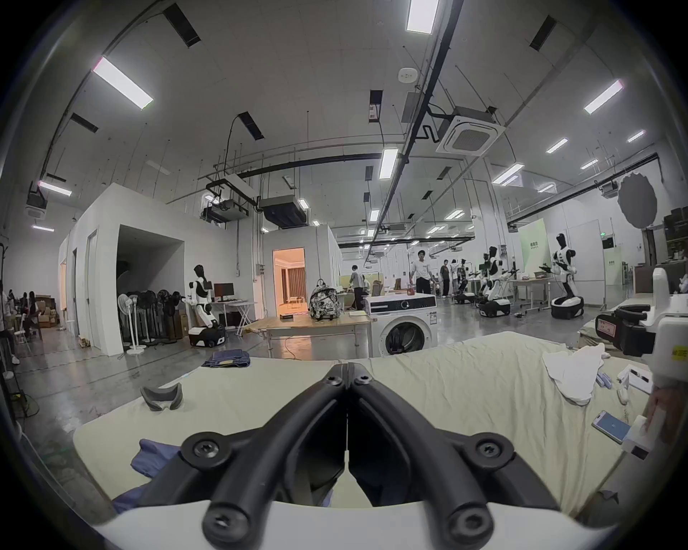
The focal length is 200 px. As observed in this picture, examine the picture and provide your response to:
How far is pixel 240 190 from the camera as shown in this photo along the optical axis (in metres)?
4.148

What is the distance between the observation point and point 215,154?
187.57 inches

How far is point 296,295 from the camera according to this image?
6.799 metres

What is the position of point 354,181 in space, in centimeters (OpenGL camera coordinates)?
(43.0, 382.9, -775.4)

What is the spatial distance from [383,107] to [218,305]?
686.7 cm

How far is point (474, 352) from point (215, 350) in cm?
361.8

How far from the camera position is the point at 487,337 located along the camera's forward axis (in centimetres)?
108.1

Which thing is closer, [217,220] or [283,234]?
[217,220]

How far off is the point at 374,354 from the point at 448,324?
3.000m

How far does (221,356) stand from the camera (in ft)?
3.282

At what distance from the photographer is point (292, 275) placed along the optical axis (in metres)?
6.839

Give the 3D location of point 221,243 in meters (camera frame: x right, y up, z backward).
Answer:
(-3.795, 0.989, -5.546)

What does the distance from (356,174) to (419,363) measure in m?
7.676

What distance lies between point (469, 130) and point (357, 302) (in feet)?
17.813

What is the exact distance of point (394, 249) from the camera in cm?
801.0

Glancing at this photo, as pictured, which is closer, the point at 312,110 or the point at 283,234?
the point at 312,110

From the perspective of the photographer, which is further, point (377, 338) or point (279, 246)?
point (279, 246)

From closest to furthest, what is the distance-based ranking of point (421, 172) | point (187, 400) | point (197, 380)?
1. point (187, 400)
2. point (197, 380)
3. point (421, 172)

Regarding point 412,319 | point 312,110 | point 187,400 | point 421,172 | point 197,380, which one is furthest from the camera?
point 421,172

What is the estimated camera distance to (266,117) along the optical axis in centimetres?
388.8

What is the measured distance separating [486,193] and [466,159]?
1432 millimetres

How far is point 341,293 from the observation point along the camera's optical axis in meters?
6.837

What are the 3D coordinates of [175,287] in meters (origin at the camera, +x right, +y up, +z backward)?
(-4.173, -0.300, -3.919)
